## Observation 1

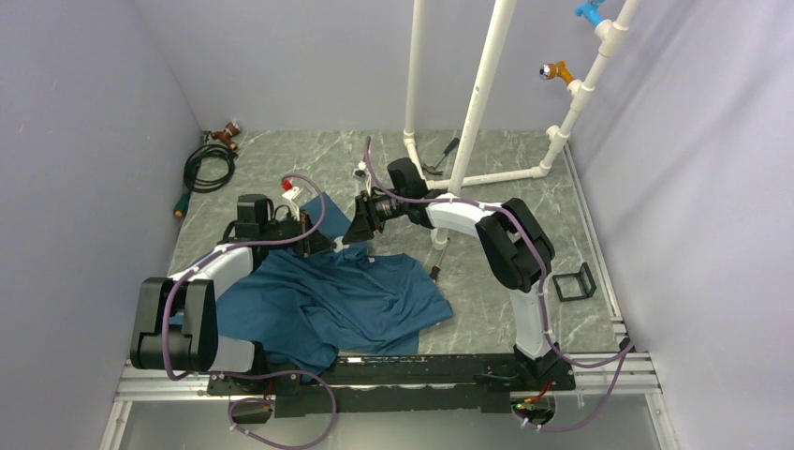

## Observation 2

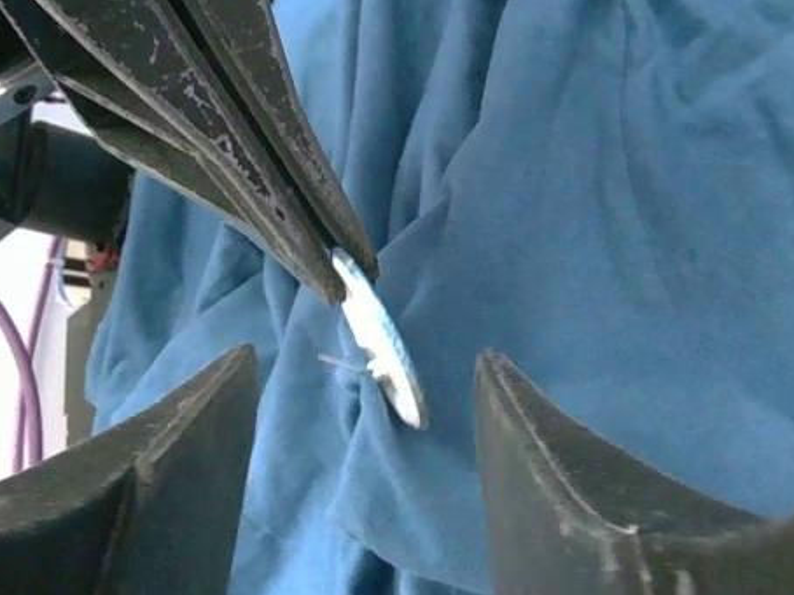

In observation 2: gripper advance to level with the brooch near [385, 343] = 0.8 cm
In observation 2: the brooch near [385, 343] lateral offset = 0.4 cm right
